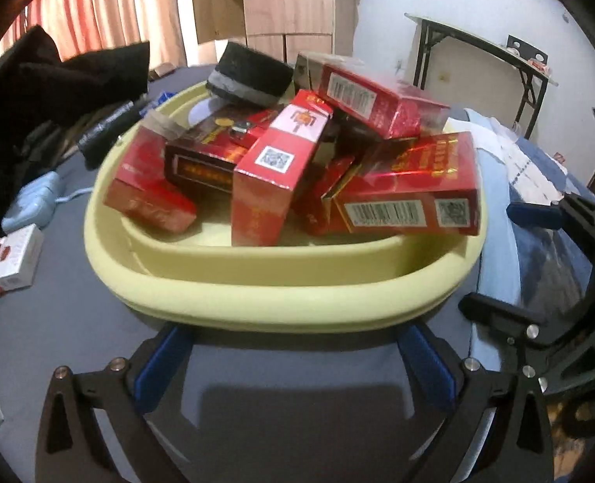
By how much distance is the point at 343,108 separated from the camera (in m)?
0.108

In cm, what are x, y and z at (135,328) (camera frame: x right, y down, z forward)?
(-8.6, 4.6, 10.0)

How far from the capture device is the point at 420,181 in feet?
0.261

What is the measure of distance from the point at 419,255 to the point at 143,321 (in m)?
0.140

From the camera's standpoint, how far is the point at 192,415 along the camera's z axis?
79 millimetres

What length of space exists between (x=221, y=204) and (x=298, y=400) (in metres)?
0.116

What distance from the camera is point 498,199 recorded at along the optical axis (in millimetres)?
148

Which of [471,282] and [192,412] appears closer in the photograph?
[192,412]

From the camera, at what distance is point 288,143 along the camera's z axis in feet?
0.301

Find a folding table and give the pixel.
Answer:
[469,38]

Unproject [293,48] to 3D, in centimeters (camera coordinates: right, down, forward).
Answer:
(-2.1, -135.5, 127.3)

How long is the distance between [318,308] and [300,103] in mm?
101

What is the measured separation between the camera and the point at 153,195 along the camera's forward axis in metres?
0.104

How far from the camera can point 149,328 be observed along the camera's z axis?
0.101 meters

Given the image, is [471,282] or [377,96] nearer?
[377,96]

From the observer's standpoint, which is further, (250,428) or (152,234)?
(152,234)

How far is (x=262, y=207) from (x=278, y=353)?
6.5 cm

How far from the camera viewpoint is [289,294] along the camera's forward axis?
7.0cm
